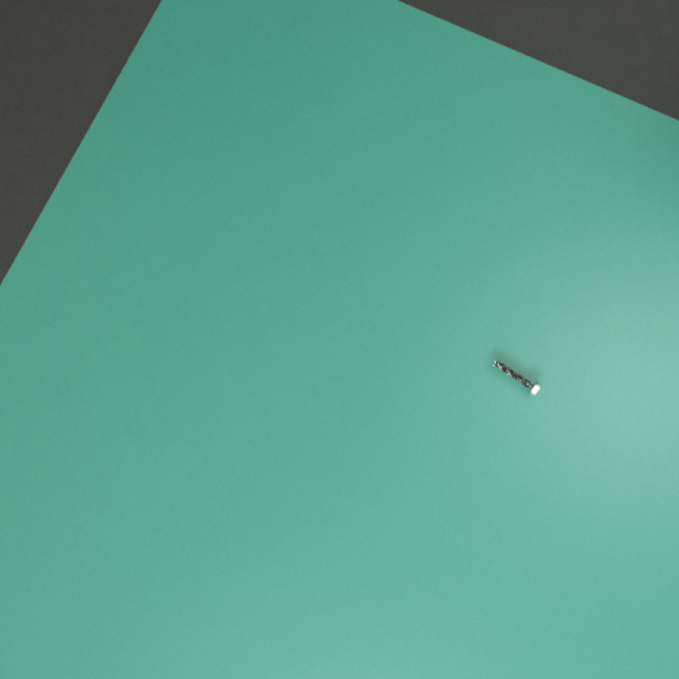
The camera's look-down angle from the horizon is 81°.
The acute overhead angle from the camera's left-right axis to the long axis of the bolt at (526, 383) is 35°.
